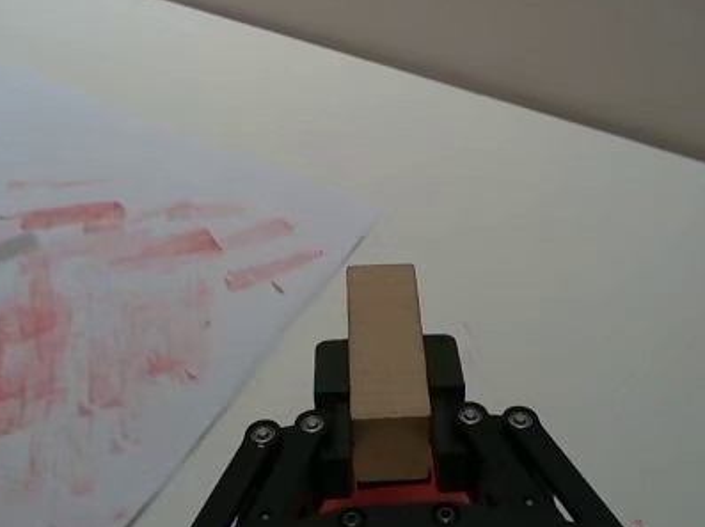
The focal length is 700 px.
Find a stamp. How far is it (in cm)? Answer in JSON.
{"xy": [386, 355], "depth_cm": 15.6}
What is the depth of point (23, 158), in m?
0.33
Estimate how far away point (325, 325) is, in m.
0.26
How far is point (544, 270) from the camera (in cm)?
29.2
